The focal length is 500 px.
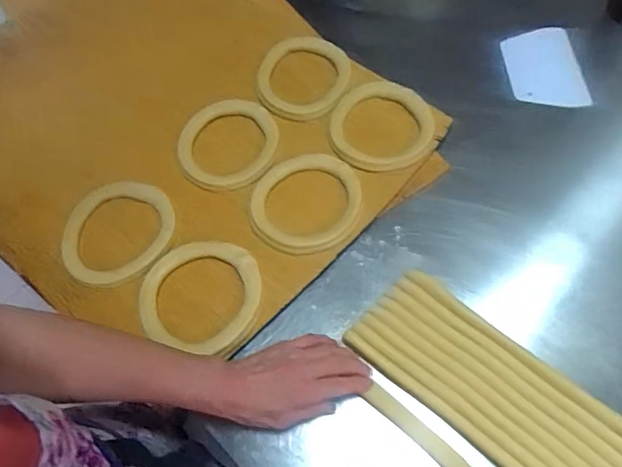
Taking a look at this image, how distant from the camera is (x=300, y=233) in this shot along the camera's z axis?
2.090 ft

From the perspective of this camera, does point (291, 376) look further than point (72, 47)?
No

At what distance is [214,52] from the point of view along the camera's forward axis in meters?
0.804

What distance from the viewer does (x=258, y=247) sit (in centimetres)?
63.3

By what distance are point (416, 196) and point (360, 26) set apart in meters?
0.342

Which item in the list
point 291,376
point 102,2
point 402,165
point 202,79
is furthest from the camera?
point 102,2

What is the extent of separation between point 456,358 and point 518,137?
34.2cm

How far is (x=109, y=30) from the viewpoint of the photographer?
84.3cm

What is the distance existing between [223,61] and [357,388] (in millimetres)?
541

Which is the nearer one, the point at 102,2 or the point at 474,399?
the point at 474,399

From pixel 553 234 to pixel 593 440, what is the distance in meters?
0.244

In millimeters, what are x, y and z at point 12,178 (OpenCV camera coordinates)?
(-427, -79, 723)

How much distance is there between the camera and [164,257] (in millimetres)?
632

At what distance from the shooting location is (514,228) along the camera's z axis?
64.1cm

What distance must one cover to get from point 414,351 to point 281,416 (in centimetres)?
16.3

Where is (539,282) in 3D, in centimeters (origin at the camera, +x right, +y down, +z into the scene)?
(27.3, 5.8, 60.3)

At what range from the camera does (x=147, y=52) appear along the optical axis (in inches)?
31.87

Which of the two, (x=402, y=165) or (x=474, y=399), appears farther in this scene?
(x=402, y=165)

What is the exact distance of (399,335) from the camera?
1.863 ft

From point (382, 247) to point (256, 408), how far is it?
0.259 metres

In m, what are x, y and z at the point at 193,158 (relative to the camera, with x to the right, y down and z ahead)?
(-0.166, -0.106, 0.714)

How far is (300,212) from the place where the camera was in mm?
656

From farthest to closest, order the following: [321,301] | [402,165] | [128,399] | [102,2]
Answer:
[102,2], [402,165], [321,301], [128,399]
